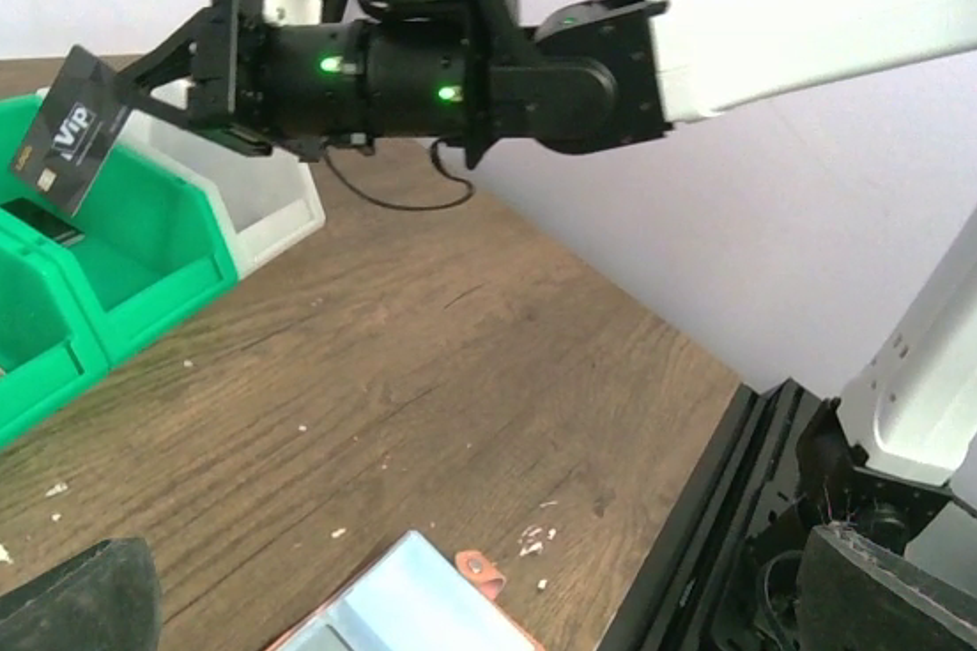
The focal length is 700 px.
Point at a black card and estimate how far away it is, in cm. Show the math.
Pixel: (61, 158)
Edge pixels: (41, 193), (108, 66)
Size in the image = sqrt((108 - 41)^2 + (193 - 66)^2) = 144 px
Real size ≈ 8.3 cm
Depth = focal length * real size / size in the image = 700 * 8.3 / 144 = 40.3 cm
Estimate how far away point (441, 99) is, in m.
0.322
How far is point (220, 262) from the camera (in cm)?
46.9
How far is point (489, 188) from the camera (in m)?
0.877
